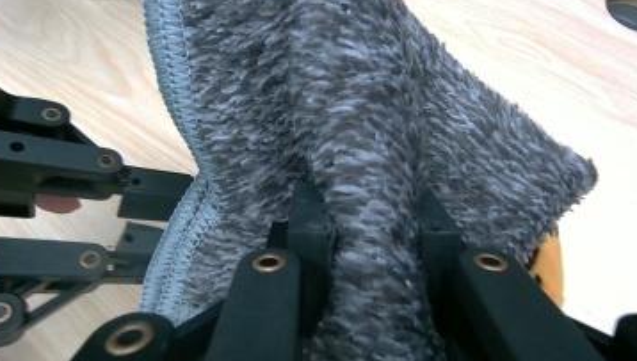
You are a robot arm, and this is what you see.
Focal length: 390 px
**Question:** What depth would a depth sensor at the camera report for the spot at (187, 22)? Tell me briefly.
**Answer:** That's 0.088 m.

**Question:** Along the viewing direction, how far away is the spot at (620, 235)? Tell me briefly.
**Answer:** Approximately 0.213 m.

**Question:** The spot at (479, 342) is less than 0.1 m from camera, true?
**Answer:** Yes

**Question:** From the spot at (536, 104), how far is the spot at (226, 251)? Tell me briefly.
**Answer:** ~0.235 m

